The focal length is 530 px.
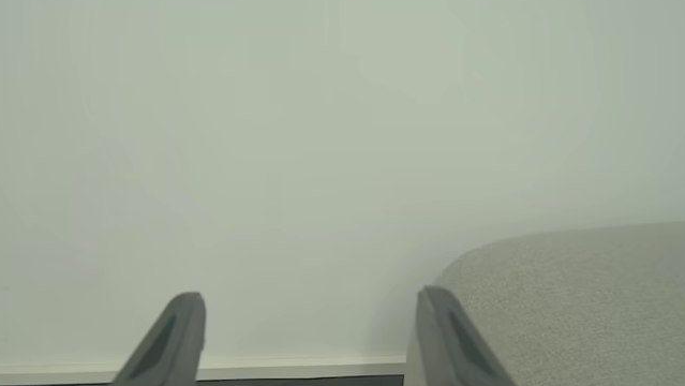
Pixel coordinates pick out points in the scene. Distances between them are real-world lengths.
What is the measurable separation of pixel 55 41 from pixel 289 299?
15.83 inches

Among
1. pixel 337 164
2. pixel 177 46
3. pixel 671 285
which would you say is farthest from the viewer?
pixel 337 164

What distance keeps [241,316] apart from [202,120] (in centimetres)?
27.7

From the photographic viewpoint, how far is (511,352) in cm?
35.5

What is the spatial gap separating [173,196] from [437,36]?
13.36 inches

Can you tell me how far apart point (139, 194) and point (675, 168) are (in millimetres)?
611

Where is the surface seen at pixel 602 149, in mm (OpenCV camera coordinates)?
(281, -46, 607)

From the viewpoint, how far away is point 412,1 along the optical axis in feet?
1.75

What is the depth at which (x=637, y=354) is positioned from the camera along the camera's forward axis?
1.045 feet

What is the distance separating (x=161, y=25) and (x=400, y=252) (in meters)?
0.37

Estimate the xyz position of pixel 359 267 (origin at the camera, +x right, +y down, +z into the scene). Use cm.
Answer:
(1.9, 9.4, 67.1)

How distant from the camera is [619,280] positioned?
39.2 cm

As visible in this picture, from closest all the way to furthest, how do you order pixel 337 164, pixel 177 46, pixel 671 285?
pixel 671 285 → pixel 177 46 → pixel 337 164

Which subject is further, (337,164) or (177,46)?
(337,164)

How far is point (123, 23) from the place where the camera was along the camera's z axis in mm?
530

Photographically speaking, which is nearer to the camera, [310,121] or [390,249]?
[310,121]

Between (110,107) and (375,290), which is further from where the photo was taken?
(375,290)

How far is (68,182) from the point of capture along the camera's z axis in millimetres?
605

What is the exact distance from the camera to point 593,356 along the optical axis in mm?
326

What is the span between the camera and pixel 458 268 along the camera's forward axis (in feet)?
1.59

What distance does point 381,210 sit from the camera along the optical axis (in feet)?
2.08

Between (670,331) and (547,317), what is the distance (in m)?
0.07

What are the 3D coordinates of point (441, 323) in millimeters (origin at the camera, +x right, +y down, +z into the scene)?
(17, 23, 94)
